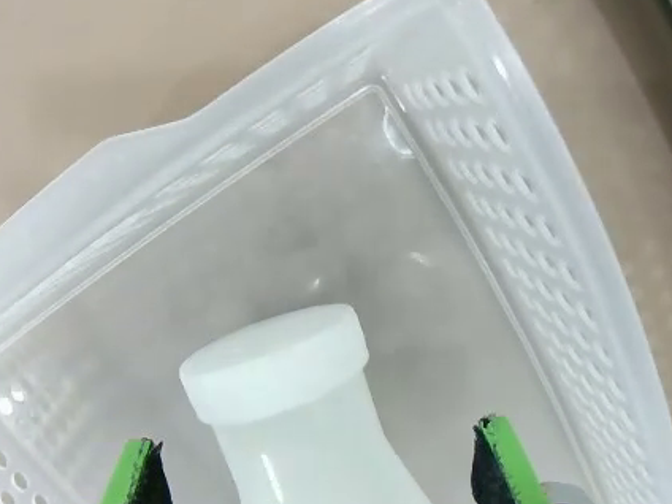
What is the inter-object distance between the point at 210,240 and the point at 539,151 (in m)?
0.109

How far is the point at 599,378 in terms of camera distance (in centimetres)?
14.5

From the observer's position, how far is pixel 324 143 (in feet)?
0.567

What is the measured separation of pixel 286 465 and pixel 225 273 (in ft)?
0.220

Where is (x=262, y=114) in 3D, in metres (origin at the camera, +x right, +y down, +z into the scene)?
(-0.013, -0.025, 0.102)

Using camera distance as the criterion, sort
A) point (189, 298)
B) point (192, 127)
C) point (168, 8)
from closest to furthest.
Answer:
1. point (192, 127)
2. point (168, 8)
3. point (189, 298)

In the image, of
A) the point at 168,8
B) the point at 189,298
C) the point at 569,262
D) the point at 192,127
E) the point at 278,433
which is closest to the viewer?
the point at 192,127

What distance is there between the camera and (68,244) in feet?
0.350

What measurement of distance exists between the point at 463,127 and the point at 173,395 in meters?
0.133

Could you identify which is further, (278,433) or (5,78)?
(5,78)

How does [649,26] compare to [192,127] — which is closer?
[192,127]

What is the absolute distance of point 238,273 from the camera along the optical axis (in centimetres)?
18.2

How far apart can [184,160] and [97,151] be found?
0.65 inches

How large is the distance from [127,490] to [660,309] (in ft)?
0.637

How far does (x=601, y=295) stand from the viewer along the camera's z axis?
11.5cm

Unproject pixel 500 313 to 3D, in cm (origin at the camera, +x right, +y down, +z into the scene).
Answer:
(5.7, 2.0, 19.2)

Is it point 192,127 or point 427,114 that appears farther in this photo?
point 427,114

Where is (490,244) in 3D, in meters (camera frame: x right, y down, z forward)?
(0.049, -0.003, 0.178)

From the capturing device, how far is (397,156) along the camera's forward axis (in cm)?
17.5

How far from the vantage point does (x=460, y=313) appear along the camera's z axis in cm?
19.1

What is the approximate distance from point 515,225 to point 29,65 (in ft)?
0.510

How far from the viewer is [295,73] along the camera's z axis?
0.098m

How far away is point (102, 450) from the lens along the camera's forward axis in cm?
19.7
